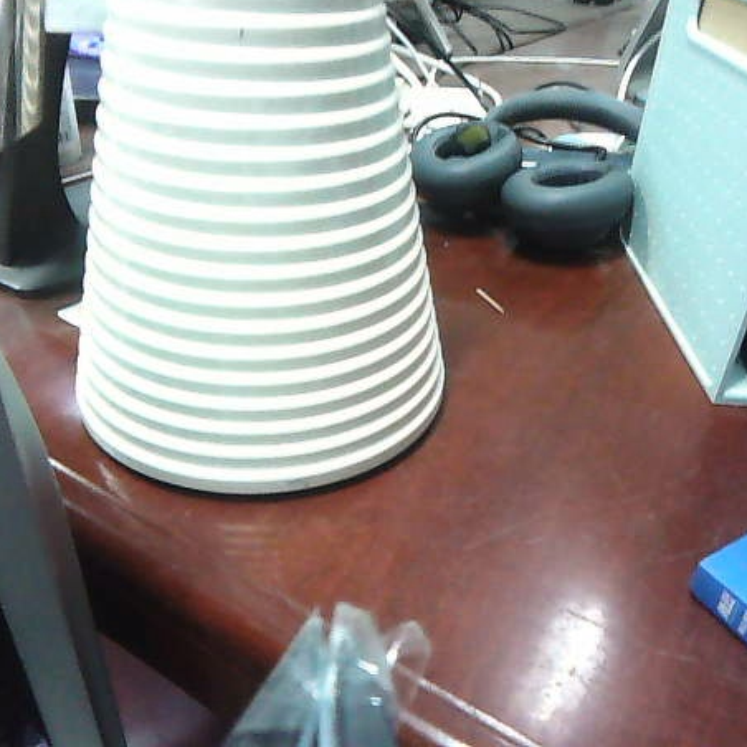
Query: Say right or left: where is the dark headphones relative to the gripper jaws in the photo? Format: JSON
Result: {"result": "right"}
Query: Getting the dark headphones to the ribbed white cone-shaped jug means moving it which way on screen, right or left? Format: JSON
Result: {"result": "left"}
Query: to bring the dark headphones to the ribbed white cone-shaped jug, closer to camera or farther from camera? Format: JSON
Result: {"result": "closer"}
